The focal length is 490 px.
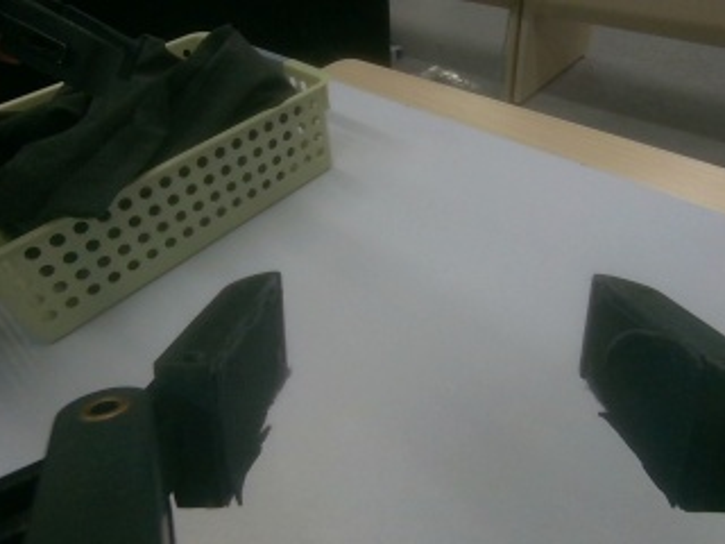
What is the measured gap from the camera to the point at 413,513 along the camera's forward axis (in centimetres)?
23.9

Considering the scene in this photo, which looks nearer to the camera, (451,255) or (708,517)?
(708,517)

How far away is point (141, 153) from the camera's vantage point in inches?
12.96

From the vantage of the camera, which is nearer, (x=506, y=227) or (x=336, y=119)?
(x=506, y=227)

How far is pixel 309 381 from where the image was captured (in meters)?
0.300

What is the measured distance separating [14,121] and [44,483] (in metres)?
0.426

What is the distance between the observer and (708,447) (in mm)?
60

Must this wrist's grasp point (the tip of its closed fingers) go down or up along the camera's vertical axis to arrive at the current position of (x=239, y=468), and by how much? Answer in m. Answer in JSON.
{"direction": "down", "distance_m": 0.023}

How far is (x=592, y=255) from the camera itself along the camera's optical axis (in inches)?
13.59

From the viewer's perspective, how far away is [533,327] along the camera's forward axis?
1.008 feet

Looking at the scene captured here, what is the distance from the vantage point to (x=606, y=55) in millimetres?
2050

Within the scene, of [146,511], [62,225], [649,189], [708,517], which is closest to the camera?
[146,511]

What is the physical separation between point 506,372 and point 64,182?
29.2 centimetres

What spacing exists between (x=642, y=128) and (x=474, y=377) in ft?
5.677

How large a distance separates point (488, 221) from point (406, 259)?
7.6cm

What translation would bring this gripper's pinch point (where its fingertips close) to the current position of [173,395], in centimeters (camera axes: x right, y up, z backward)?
(-4.1, -1.1, 4.2)

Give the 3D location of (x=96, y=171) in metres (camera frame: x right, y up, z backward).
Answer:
(-0.165, 0.063, -0.314)

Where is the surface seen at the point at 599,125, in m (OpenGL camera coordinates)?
(0.835, 0.515, -1.684)

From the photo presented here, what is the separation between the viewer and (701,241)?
342mm

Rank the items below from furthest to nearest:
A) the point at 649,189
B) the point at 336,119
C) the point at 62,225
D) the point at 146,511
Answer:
the point at 336,119, the point at 649,189, the point at 62,225, the point at 146,511

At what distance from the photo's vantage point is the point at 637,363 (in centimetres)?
7.0

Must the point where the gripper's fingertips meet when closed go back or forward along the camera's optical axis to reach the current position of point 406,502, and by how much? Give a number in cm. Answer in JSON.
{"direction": "forward", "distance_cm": 13.2}

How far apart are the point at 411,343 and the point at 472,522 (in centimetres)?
11.0

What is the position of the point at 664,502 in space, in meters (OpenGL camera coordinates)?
(0.145, -0.111, -0.227)

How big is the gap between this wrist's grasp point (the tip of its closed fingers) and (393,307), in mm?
222

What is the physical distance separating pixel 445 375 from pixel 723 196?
0.312 metres
